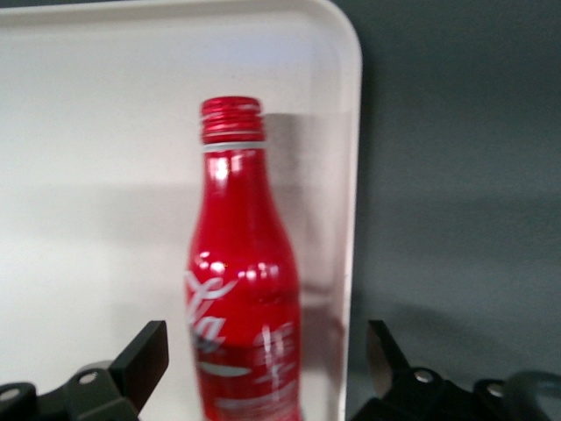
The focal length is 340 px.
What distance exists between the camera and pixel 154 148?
192mm

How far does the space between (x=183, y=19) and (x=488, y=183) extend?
181 mm

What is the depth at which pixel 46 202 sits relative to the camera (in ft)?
0.683

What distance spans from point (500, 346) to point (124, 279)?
0.211 meters

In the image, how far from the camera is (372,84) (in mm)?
170

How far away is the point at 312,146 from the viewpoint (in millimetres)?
177

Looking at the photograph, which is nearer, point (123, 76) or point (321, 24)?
point (321, 24)

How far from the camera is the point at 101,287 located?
207 mm

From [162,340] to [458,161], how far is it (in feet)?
0.519

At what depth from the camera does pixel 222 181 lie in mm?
144

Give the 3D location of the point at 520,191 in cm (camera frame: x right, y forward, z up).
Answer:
(11.4, 16.2, 0.9)

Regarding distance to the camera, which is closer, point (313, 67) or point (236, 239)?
point (236, 239)

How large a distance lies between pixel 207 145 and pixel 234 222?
1.40 inches

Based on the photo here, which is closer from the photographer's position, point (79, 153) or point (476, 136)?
point (476, 136)

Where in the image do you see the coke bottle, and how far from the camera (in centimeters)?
(241, 290), 13.9 centimeters

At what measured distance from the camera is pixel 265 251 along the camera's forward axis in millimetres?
144

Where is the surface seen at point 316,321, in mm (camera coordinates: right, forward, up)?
(17, 186, -61)

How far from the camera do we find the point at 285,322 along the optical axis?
0.147 metres
